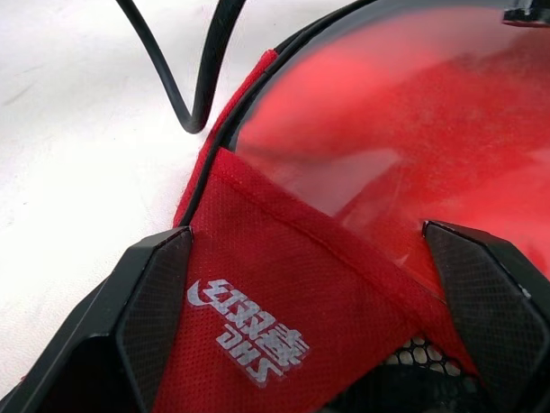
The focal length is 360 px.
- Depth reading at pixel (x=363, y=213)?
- approx. 4.3 inches
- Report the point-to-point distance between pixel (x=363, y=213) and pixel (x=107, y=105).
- approx. 5.9 inches
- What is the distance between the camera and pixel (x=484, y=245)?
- approx. 3.0 inches
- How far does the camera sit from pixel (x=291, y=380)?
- approx. 3.2 inches
